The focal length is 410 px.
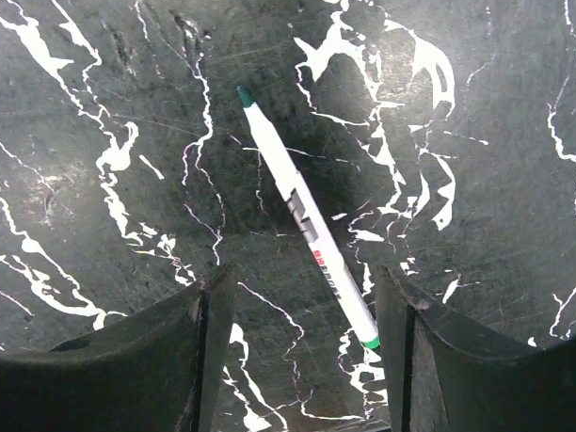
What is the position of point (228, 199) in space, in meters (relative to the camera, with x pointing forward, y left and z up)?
(0.163, 0.023, 0.007)

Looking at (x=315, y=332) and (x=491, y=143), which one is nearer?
(x=491, y=143)

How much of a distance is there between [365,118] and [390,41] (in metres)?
0.026

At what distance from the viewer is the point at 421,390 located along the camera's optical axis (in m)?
0.078

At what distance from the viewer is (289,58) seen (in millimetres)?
135

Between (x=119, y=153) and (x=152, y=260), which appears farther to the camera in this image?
(x=152, y=260)

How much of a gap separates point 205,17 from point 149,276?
0.353 feet

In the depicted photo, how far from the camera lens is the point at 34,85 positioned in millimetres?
140

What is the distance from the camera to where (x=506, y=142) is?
0.494 feet

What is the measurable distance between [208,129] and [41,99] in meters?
0.054

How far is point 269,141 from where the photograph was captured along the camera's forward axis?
0.474ft

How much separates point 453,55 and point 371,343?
133 mm

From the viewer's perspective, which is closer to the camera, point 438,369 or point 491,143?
point 438,369

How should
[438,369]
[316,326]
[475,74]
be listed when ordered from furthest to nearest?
[316,326], [475,74], [438,369]

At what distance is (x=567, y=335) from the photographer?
209 millimetres

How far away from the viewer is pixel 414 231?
172 mm

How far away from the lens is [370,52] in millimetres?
134

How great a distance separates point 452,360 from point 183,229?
130mm

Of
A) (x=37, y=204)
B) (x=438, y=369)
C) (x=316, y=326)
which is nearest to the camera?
(x=438, y=369)

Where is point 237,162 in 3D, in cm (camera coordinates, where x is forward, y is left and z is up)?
(15.4, 1.8, 2.0)

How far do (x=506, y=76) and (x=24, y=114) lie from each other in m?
0.166

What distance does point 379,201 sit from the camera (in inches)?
6.46

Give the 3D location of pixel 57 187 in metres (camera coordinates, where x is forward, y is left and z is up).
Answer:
(0.159, 0.085, 0.010)
